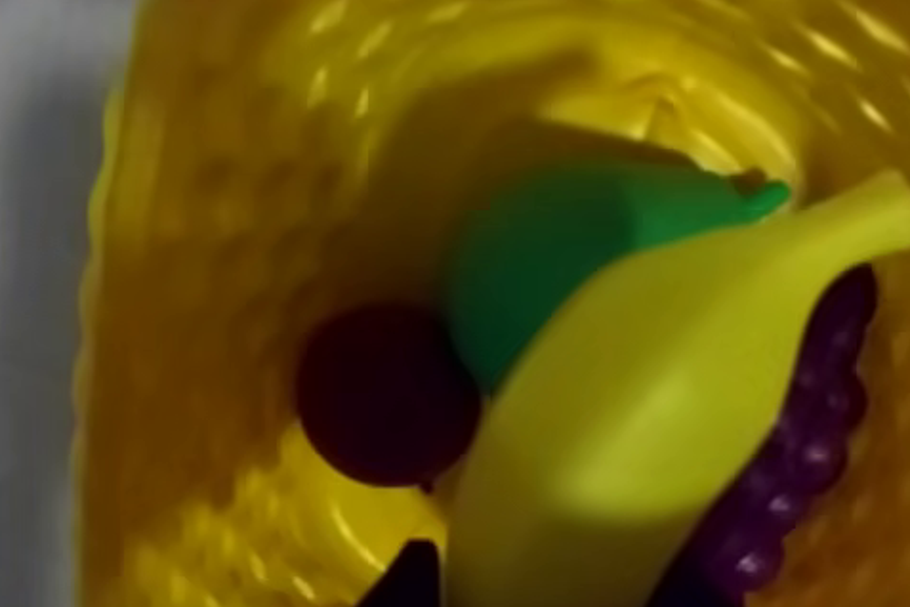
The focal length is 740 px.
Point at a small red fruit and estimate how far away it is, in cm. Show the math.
Position in the image: (384, 394)
Endpoints: (338, 313), (431, 484)
Span in pixels = sqrt((431 - 338)**2 + (484 - 313)**2) = 195 px
Real span ~ 5.0 cm
Distance from the camera = focal length * real span / span in pixels = 740 * 5.0 / 195 = 19.0 cm
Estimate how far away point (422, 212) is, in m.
0.190
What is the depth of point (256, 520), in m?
0.186
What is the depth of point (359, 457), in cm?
18.1
